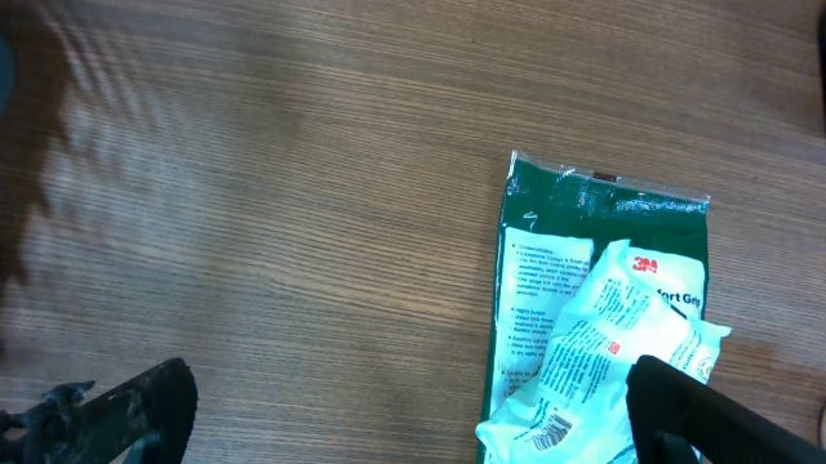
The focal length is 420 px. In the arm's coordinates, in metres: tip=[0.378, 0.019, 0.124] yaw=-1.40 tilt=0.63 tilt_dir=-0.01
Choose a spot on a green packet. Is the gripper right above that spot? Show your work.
Green packet: pixel (574, 208)
Spot straight below the gripper: (379, 335)
Gap right in the image ≈ 0.114 m
Gap up in the image ≈ 0.074 m
Image right, in the arm's axes = (cos(yaw), sin(yaw)) = (cos(-1.40), sin(-1.40)) = (0.170, -0.985)
Image up, in the arm's axes = (-sin(yaw), cos(yaw)) = (0.985, 0.170)
Move = gap right * image right + gap up * image up = 0.114 * (0.170, -0.985) + 0.074 * (0.985, 0.170) = (0.092, -0.100) m
Goal = tip + move = (0.378, 0.019) + (0.092, -0.100) = (0.470, -0.081) m
Length of the move = sqrt(0.092^2 + (-0.100)^2) = 0.136 m
Lined up (within 0.02 m)? 0.136 >= 0.02, so no
